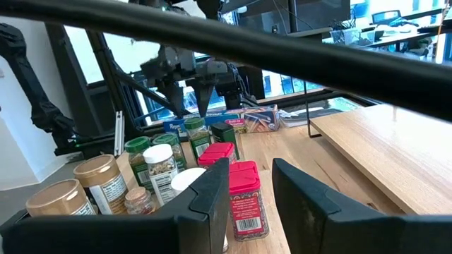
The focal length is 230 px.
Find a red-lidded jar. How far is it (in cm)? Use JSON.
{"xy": [248, 216], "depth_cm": 28.1}
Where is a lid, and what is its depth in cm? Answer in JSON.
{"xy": [157, 154], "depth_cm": 34.6}
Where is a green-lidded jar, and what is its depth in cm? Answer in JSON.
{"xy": [168, 138], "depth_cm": 46.4}
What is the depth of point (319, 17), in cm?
284.0
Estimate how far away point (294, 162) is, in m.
0.448
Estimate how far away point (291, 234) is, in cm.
8.2
